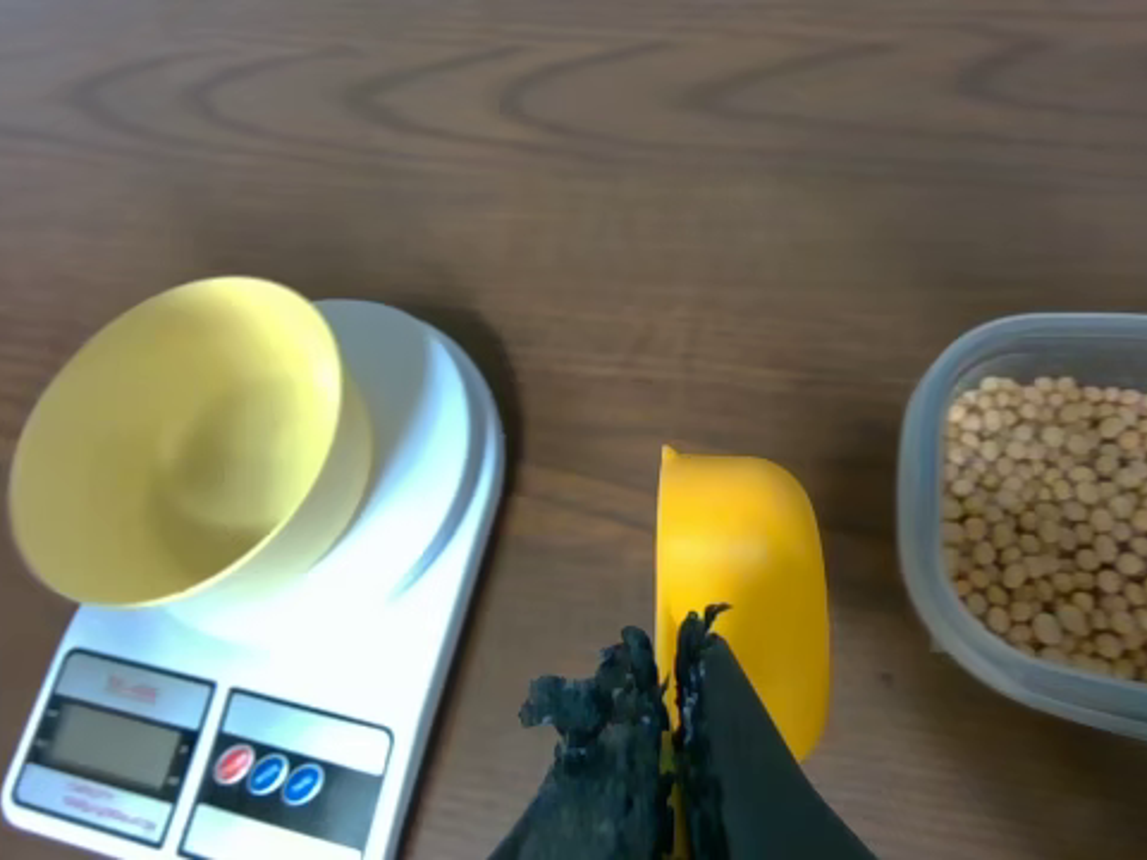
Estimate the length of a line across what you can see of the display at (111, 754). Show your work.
Actual span ≈ 2.0 cm
Opposite edges: (106, 775), (122, 718)
Span in pixels = √((122 - 106)² + (775 - 718)²) = 59 px
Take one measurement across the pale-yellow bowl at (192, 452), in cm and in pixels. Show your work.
Actual span ≈ 11.9 cm
Opposite edges: (12, 473), (362, 407)
Span in pixels = √((362 - 12)² + (473 - 407)²) = 356 px
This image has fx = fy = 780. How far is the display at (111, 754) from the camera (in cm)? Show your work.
Depth = focal length × actual span / span in pixels = 780 × 2.0 / 59 = 26.4 cm
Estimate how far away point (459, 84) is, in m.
0.433
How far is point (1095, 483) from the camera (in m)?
0.232
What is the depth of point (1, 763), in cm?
30.1
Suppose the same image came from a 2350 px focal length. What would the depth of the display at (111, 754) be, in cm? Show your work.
Depth = focal length × actual span / span in pixels = 2350 × 2.0 / 59 = 79.7 cm
